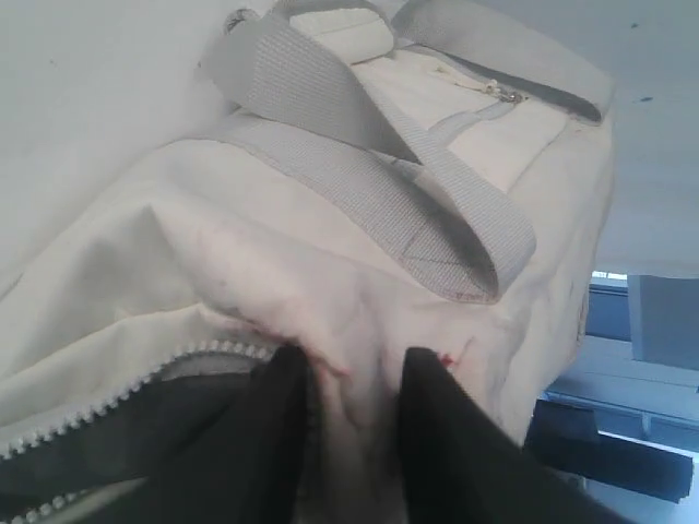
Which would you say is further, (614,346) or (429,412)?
(614,346)

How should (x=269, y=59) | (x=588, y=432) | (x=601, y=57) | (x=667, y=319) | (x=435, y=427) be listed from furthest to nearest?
(x=588, y=432) → (x=667, y=319) → (x=601, y=57) → (x=269, y=59) → (x=435, y=427)

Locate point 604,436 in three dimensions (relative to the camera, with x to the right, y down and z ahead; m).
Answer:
(1.570, 1.216, 3.328)

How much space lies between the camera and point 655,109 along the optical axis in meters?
0.518

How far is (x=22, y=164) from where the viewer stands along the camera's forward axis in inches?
7.21

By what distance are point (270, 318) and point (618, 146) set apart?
0.563m

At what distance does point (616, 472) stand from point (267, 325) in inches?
148.96

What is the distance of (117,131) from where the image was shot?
0.212 m

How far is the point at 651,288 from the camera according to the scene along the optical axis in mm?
1698

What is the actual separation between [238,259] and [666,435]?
3.820 meters

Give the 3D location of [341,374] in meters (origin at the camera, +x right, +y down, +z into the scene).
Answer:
(-0.001, 0.027, 0.108)

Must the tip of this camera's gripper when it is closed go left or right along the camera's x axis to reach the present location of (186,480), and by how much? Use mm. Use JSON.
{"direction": "left", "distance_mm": 22}

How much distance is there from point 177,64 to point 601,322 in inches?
90.20

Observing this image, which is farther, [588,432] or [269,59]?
[588,432]

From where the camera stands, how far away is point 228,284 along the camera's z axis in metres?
0.119

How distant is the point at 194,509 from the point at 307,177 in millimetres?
117

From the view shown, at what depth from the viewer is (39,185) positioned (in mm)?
187

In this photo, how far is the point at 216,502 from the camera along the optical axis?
0.062 m

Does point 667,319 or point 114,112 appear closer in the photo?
point 114,112

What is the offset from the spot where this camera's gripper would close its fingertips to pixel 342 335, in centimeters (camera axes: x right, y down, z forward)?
(-0.3, -1.2, -0.8)

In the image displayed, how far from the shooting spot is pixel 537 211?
0.769 ft

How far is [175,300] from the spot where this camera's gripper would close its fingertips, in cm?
5.2

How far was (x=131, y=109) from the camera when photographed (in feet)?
0.713

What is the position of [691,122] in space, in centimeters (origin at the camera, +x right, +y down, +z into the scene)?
(32.8, -11.0, 51.8)

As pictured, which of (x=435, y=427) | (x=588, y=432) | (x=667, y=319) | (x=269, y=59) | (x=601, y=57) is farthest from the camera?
(x=588, y=432)

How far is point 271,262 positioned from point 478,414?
54 millimetres

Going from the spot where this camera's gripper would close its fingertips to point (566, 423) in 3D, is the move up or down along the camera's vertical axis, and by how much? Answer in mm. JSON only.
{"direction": "down", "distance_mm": 1123}
